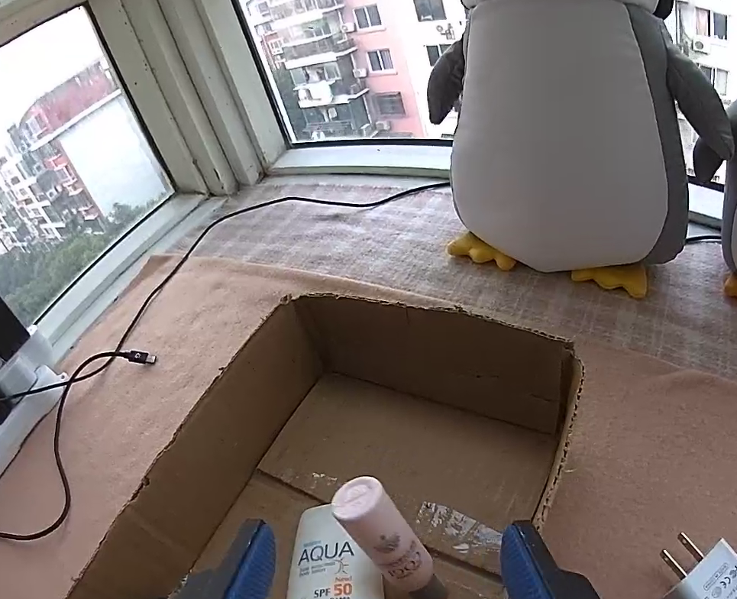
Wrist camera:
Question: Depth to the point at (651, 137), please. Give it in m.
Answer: 0.243 m

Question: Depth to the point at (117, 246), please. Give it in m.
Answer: 0.526 m

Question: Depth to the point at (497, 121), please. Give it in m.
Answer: 0.287 m

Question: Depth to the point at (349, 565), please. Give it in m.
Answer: 0.176 m

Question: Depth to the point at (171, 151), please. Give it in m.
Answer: 0.550 m

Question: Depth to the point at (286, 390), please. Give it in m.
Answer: 0.271 m

